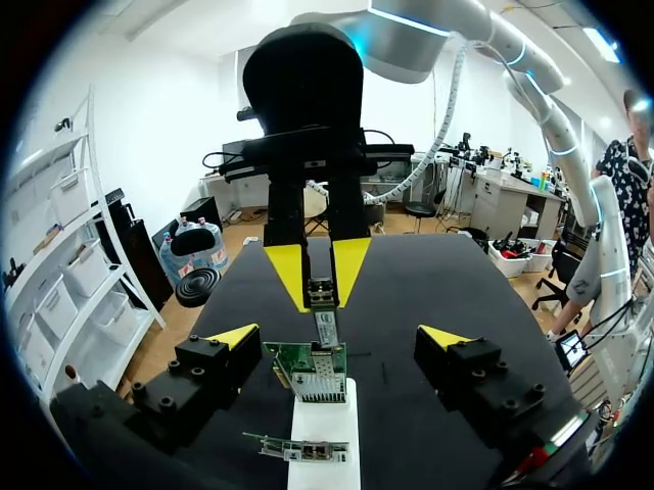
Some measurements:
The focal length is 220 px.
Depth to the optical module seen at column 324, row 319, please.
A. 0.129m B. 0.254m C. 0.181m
A
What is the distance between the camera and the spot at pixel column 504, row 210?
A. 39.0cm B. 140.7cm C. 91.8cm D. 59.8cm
B
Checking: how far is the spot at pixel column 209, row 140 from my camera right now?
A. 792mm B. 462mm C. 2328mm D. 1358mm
C
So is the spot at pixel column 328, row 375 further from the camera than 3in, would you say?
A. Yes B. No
A
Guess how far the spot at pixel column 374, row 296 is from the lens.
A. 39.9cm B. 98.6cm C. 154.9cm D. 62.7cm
A
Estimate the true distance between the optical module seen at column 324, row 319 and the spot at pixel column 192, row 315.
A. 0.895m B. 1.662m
B
